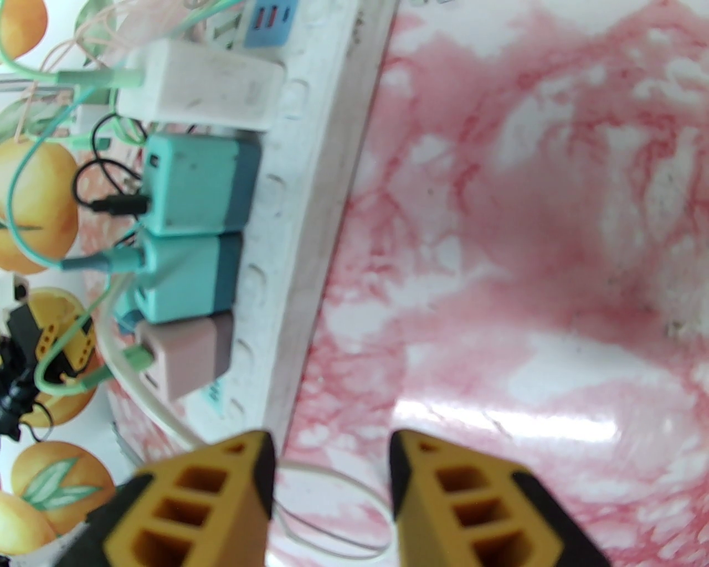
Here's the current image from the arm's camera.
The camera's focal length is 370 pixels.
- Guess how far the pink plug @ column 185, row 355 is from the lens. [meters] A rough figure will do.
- around 0.16 m
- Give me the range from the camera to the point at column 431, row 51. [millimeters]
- around 128 mm
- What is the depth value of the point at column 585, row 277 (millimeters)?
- around 105 mm
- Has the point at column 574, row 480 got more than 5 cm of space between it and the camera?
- yes
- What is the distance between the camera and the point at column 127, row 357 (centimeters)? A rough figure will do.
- around 14 cm
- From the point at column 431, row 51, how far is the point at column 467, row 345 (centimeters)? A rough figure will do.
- around 12 cm
